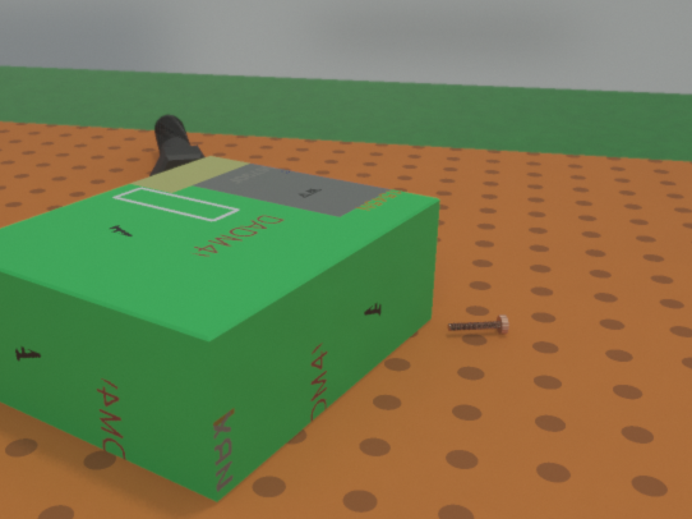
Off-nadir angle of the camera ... 68°
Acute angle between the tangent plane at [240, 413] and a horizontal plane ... 90°
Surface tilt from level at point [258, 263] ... 0°
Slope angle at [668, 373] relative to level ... 0°
